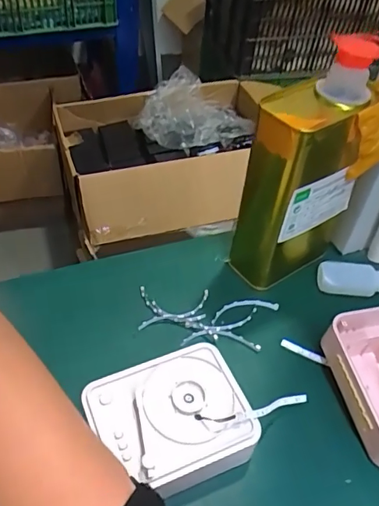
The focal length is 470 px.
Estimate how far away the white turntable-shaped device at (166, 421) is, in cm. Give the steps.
Edge pixels: (109, 449), (241, 389)
Actual size ≈ 12.0 cm
Size in pixels = √((241 − 109)² + (449 − 389)²) = 145 px
Distance = focal length × actual size / size in pixels = 470 × 12.0 / 145 = 38.9 cm
